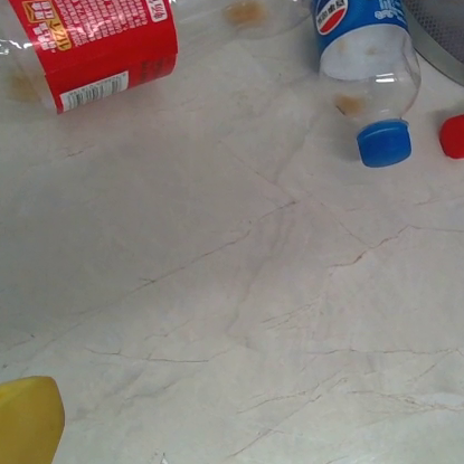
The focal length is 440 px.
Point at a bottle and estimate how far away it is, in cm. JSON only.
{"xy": [370, 77], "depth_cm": 25.7}
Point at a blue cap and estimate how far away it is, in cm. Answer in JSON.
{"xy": [382, 141], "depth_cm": 25.3}
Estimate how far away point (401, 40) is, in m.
0.254
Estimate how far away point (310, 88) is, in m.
0.295
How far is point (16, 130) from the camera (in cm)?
22.6
